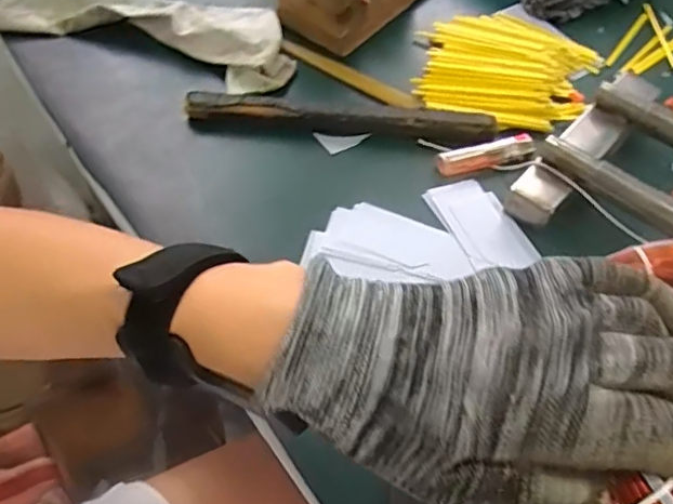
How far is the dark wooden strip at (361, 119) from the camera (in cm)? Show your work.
Edge pixels: (184, 107), (498, 133)
Actual size ≈ 26.9 cm
Size in pixels = √((498 − 184)² + (133 − 107)²) = 315 px
Focal length ≈ 610 px
Distance = focal length × actual size / size in pixels = 610 × 26.9 / 315 = 52.1 cm
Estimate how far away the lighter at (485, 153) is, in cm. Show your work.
Edge pixels: (436, 168), (535, 145)
Actual size ≈ 8.6 cm
Size in pixels = √((535 − 436)² + (168 − 145)²) = 102 px
Distance = focal length × actual size / size in pixels = 610 × 8.6 / 102 = 51.4 cm
